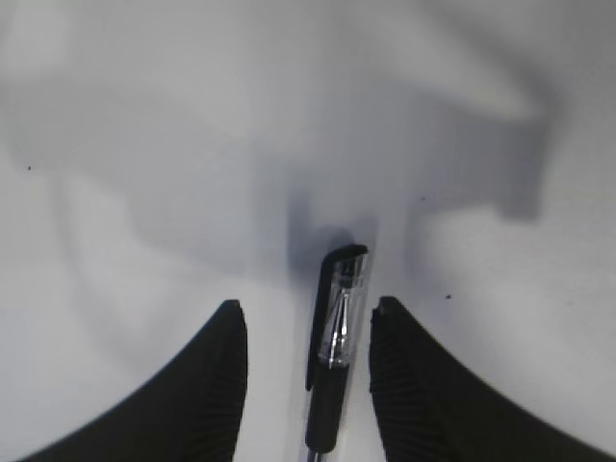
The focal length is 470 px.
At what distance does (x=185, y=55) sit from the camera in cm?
13.6

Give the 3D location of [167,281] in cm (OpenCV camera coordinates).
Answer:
(-4.7, 2.3, 15.7)

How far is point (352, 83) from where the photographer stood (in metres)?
0.13

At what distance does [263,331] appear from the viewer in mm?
155

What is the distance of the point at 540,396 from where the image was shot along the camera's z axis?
0.471 feet

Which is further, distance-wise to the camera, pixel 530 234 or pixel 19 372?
pixel 19 372

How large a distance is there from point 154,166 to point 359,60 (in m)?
0.07

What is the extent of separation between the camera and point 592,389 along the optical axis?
140mm

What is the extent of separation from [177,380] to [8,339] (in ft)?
0.43

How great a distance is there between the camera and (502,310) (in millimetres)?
139

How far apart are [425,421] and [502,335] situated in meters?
0.08

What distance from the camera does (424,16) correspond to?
122 millimetres

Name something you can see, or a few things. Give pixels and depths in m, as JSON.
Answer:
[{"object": "pen", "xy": [339, 318], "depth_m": 0.142}]

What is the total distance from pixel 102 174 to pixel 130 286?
3.8 centimetres

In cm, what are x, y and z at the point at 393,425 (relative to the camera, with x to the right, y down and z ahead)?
(1.7, 4.3, 9.5)

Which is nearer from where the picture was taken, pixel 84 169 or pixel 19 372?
pixel 84 169

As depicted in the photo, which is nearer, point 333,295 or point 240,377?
point 240,377

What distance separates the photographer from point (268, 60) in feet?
0.43
